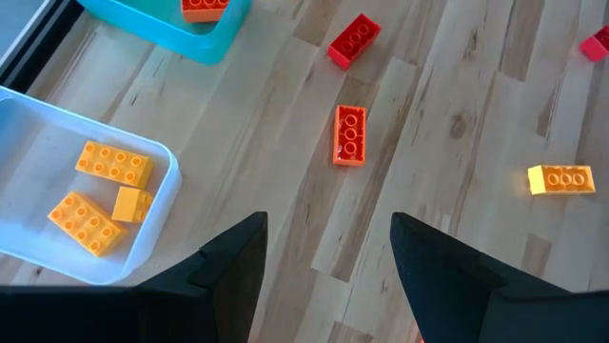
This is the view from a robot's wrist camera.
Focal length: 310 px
Of the two sideways gaps around the teal bin @ (x=150, y=18), is the gap to the left border the smaller one?
Yes
Suppose someone exchanges the positions of the small yellow block @ (x=553, y=179) and the red block @ (x=360, y=33); where would the red block @ (x=360, y=33) sit relative to the small yellow block @ (x=553, y=179) in the photo, left or right?
Right
Looking from the camera, where would a wedge on the small yellow block @ (x=553, y=179) stop it from drifting sideways into the red block @ (x=360, y=33), right or left?
Left
